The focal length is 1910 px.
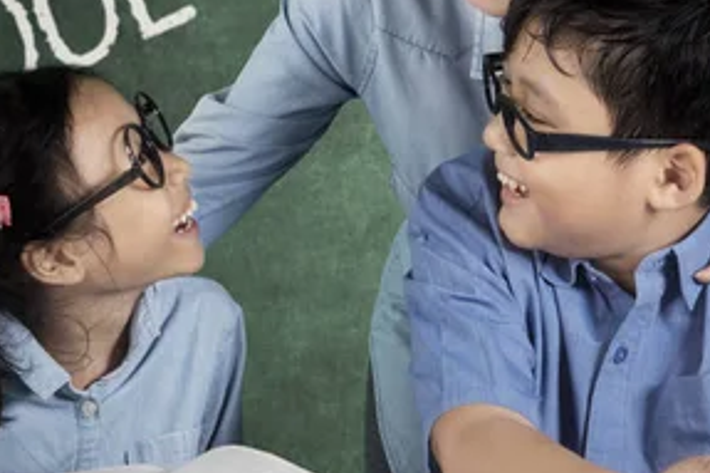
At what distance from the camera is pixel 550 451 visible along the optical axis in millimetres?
1216

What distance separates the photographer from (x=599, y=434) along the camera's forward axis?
1.41 metres

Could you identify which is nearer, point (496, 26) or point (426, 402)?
point (426, 402)

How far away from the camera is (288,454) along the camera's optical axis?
309cm

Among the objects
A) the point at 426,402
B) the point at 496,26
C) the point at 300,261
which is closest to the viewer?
the point at 426,402

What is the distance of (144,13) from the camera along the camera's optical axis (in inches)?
119

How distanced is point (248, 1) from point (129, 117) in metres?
1.20

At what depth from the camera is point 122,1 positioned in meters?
3.01

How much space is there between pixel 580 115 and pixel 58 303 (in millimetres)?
668

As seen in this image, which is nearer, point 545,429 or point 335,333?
point 545,429

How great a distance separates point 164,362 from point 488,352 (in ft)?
1.91

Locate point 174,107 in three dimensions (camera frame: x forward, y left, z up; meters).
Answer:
(3.02, 0.29, 0.20)

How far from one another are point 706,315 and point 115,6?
1.80 metres

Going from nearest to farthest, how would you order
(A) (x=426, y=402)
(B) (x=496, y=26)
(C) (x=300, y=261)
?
(A) (x=426, y=402) → (B) (x=496, y=26) → (C) (x=300, y=261)

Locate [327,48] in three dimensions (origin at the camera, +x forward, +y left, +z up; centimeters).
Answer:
(185, 3, 18)

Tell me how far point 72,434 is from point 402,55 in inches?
18.8

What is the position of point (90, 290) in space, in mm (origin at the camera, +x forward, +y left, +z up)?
(1849, 256, -53)

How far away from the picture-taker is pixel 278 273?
120 inches

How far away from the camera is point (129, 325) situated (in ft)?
6.23

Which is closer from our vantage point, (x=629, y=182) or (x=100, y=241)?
(x=629, y=182)

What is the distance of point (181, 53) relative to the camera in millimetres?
3013

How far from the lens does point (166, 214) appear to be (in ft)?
5.98

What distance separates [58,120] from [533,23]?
57cm
